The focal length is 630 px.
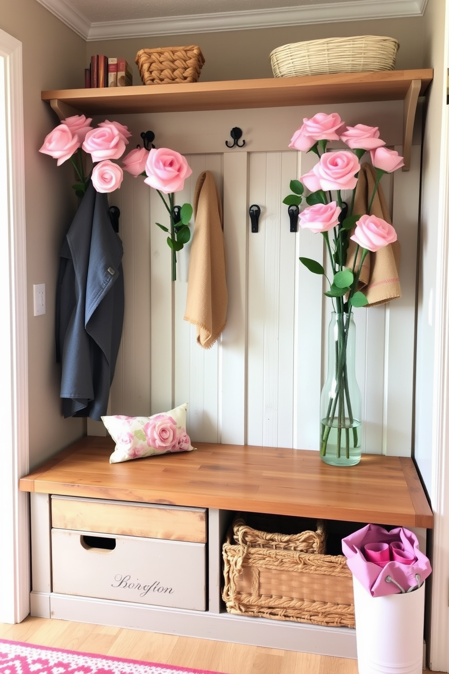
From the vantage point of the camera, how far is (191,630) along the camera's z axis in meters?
2.12

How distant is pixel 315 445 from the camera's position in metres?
2.54

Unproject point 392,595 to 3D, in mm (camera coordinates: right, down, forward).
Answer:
(471, 726, 1774)

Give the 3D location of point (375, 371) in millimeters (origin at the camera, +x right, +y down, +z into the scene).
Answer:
(584, 132, 2443)

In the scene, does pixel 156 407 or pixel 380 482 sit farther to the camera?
pixel 156 407

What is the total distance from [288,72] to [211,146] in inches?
17.6

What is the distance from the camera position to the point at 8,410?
2.19 m

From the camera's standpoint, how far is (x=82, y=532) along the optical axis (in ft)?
7.23

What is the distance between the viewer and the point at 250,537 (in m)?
2.09

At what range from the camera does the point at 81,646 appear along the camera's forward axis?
2.07 meters

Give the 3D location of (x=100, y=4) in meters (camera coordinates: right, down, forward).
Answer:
(-0.47, -1.26, 2.39)

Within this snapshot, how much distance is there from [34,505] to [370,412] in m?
1.30

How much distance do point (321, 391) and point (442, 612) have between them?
89 centimetres

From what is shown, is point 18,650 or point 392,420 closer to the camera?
point 18,650

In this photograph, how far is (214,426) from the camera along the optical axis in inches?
103

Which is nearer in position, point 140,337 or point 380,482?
point 380,482

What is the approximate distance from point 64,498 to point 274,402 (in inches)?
35.1

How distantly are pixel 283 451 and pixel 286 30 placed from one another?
5.41 feet

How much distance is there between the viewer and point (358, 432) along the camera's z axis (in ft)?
7.65

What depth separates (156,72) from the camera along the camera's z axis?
226cm

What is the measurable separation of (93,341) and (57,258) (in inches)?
13.7
